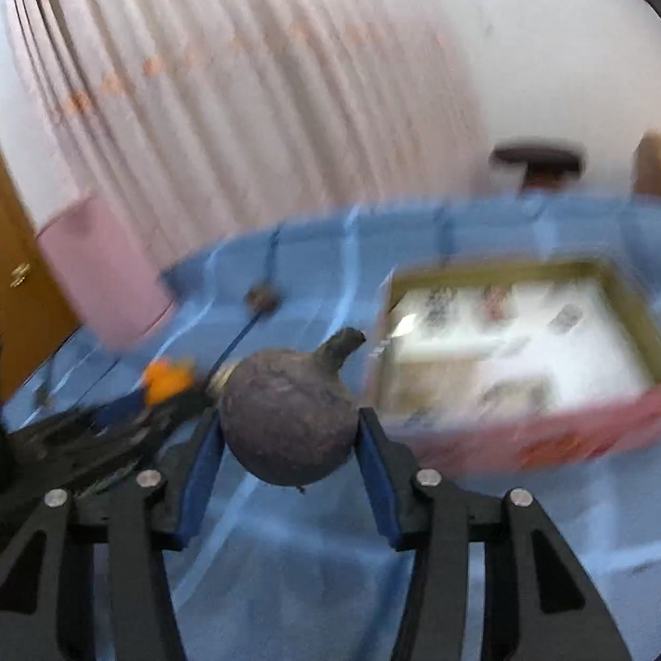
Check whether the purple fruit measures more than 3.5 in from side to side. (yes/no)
No
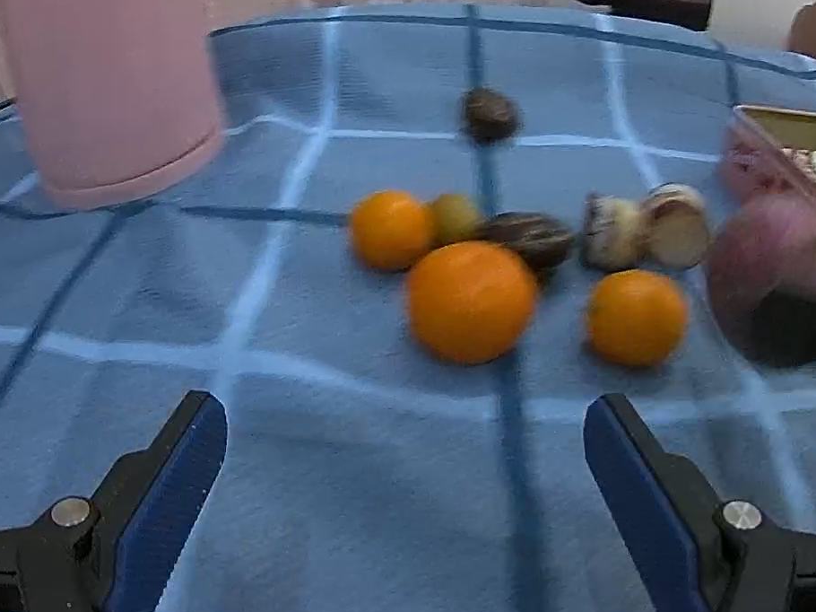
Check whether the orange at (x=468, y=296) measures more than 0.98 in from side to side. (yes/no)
Yes
